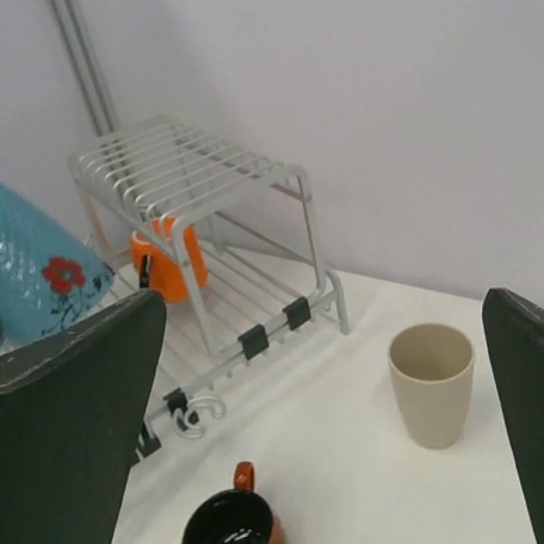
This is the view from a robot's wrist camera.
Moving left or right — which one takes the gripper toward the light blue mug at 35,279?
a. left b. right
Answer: a
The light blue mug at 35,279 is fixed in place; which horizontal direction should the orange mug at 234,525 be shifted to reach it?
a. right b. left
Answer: b
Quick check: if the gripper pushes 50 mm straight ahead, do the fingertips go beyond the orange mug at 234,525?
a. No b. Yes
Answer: b
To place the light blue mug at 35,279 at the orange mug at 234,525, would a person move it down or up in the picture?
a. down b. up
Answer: a
